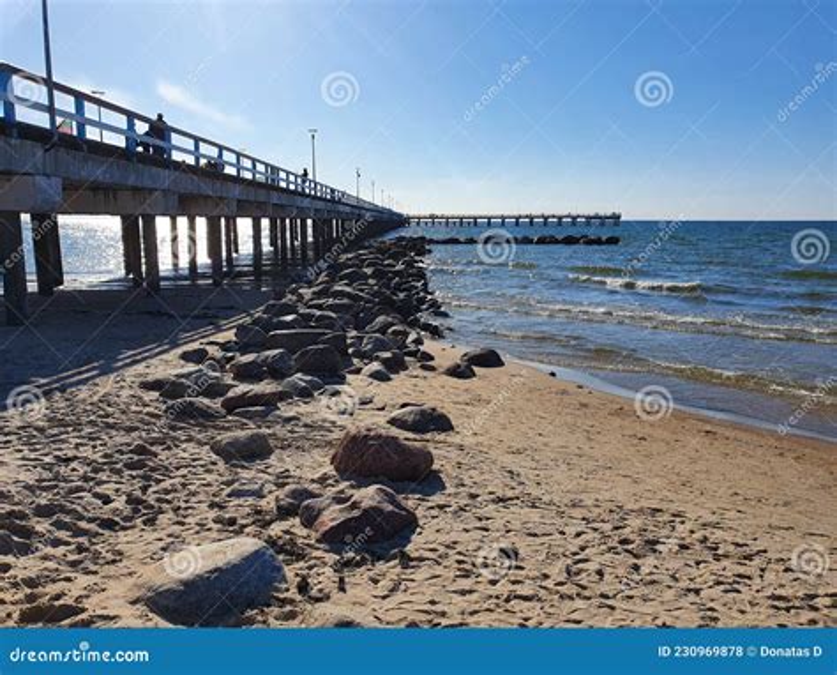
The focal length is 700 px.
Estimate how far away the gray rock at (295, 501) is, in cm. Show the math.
Opposite edges: (277, 514), (308, 486)
Physical span ≈ 29.7 cm
Span in the image = √((308 − 277)² + (514 − 486)²) = 42 px
Distance from the camera = focal length × physical span / span in the image = 700 × 29.7 / 42 = 495.0 cm
